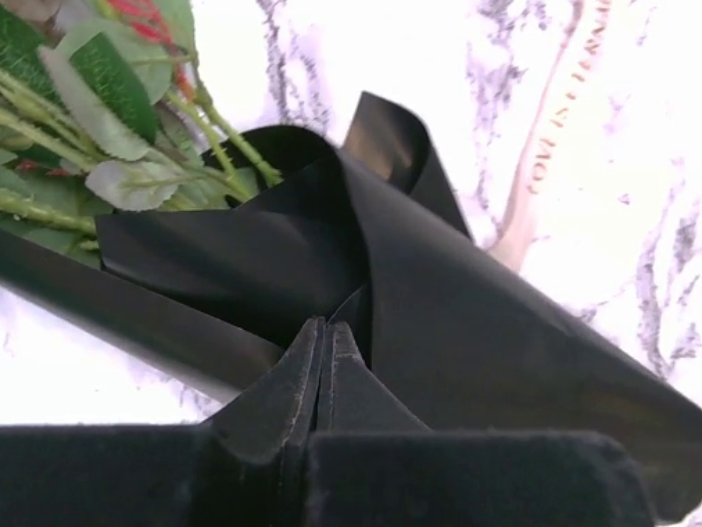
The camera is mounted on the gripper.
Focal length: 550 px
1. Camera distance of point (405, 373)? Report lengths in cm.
roughly 19.1 centimeters
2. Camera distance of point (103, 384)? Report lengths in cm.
roughly 23.7 centimeters
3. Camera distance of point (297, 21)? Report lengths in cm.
roughly 25.1 centimeters
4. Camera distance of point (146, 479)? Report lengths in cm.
roughly 3.2 centimeters
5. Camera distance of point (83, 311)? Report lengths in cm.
roughly 15.8 centimeters
